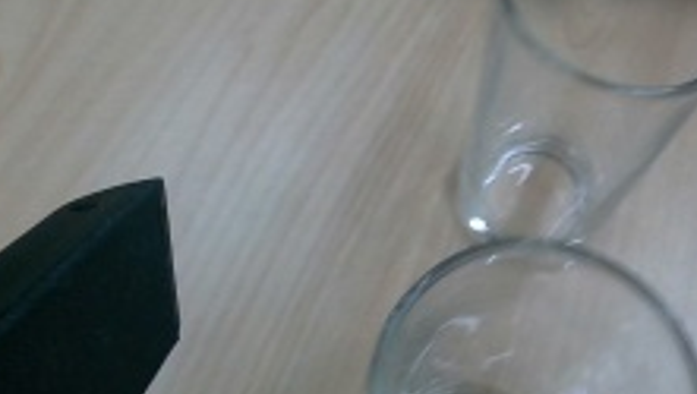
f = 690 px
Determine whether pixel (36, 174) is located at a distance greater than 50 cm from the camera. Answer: no
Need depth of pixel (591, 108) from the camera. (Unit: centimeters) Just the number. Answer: 16.2
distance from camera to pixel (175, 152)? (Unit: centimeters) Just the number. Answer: 27.5
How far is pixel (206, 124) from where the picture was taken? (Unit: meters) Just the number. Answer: 0.281
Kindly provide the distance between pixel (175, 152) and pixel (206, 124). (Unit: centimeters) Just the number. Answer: 1.7
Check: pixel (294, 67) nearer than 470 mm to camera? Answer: yes
